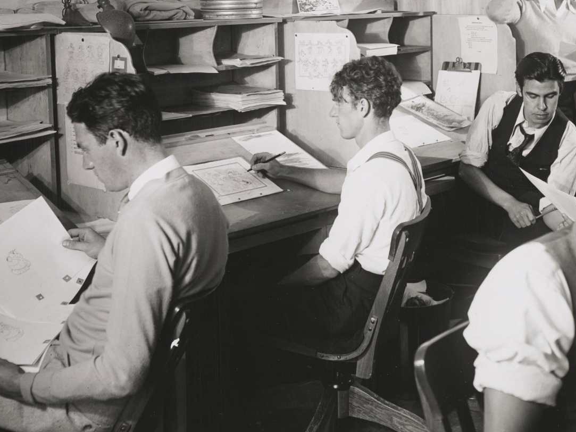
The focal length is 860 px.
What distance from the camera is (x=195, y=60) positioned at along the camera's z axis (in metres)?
3.63

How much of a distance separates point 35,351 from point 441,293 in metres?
1.66

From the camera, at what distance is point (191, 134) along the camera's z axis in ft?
12.2

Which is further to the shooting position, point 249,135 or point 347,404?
point 249,135

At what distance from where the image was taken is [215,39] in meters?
3.90

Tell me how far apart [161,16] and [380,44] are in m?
1.38

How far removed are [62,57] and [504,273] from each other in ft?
7.11

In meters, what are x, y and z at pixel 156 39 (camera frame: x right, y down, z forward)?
(-0.57, -0.76, 3.74)

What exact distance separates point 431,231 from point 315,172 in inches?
35.3

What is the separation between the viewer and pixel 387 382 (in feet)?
11.0

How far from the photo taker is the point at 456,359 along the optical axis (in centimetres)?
149

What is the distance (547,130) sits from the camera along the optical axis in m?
3.50

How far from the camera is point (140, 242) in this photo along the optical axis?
192cm

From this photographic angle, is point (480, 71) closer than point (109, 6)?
No

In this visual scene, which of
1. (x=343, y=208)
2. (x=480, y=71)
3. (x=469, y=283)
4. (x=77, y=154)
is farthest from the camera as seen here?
(x=480, y=71)

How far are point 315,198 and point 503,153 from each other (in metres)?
0.89

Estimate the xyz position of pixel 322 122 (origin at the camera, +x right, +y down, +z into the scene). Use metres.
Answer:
(0.15, -0.42, 3.82)

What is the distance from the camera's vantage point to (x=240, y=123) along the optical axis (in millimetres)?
4005

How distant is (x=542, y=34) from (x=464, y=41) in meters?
0.42

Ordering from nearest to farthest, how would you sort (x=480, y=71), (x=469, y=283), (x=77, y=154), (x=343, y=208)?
(x=343, y=208) < (x=77, y=154) < (x=469, y=283) < (x=480, y=71)

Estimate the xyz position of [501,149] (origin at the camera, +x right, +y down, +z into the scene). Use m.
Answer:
(0.90, -0.28, 3.58)

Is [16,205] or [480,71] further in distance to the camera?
[480,71]

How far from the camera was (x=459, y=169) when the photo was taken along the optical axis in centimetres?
372
